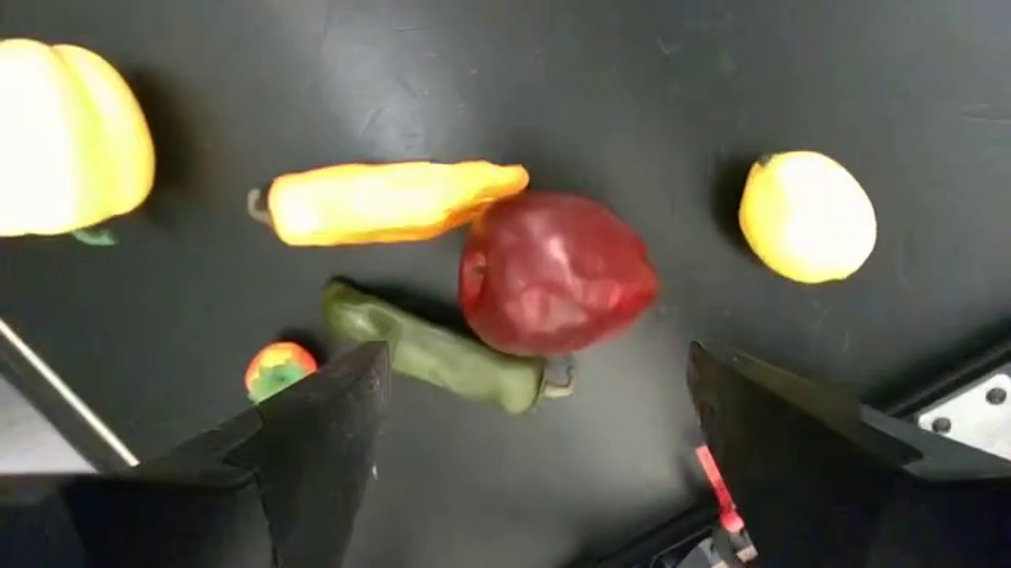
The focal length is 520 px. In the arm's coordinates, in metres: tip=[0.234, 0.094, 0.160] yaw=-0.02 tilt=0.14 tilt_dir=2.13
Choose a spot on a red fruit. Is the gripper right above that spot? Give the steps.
Red fruit: at (553, 273)
Going straight down, the gripper lands at: (547, 260)
Offset right in the image ≈ 0.003 m
Offset up in the image ≈ -0.005 m
Image right, in the arm's axes = (cos(yaw), sin(yaw)) = (cos(-0.02), sin(-0.02)) = (1.000, -0.020)
Image up, in the arm's axes = (-sin(yaw), cos(yaw)) = (0.020, 1.000)
Move = offset right · image right + offset up · image up = 0.003 · (1.000, -0.020) + (-0.005) · (0.020, 1.000) = (0.003, -0.005) m
Goal = tip + move = (0.234, 0.094) + (0.003, -0.005) = (0.237, 0.089) m
Length of the move = √(0.003² + (-0.005)²) = 0.006 m
Lined up (within 0.02 m)? 0.006 < 0.02, so yes
